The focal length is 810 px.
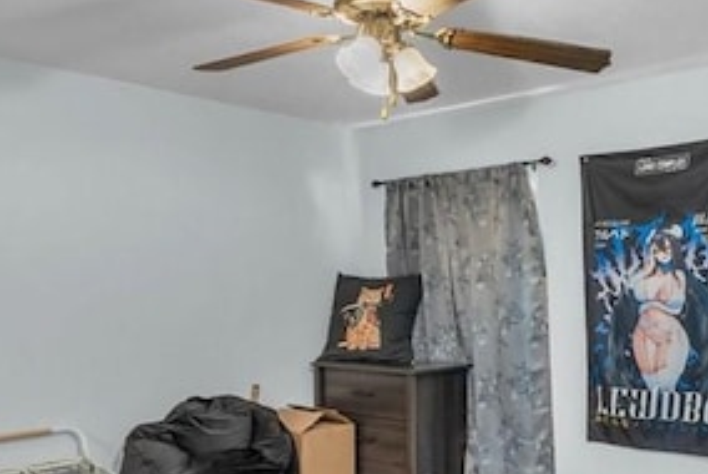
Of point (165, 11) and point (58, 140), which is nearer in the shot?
point (165, 11)

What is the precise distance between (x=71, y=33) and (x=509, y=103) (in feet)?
6.23

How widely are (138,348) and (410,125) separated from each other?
178 cm

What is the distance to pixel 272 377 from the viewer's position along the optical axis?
444cm

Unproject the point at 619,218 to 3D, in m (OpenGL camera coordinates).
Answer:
(1.17, 0.09, -3.43)

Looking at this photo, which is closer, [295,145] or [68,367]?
[68,367]

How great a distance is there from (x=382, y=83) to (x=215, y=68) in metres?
0.66

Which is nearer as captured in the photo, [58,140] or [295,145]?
[58,140]

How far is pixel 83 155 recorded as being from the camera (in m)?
3.90

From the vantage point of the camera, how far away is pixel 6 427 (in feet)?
11.9

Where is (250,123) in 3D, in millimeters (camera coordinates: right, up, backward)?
(-500, 580, -4473)

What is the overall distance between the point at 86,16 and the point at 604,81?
2.05 metres

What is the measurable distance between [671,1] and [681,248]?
3.52 feet

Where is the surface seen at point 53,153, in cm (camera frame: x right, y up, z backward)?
(-123, 34, -382)

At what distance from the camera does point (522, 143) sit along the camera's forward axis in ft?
12.9

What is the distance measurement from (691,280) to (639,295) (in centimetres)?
25

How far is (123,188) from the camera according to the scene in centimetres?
401

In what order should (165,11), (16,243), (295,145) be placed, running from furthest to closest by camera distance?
(295,145)
(16,243)
(165,11)

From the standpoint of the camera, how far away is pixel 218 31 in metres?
3.18

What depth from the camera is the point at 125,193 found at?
13.2 feet

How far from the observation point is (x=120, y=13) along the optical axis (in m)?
3.06

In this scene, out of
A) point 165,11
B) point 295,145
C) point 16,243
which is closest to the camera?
point 165,11

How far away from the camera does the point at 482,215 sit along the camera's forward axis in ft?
13.2
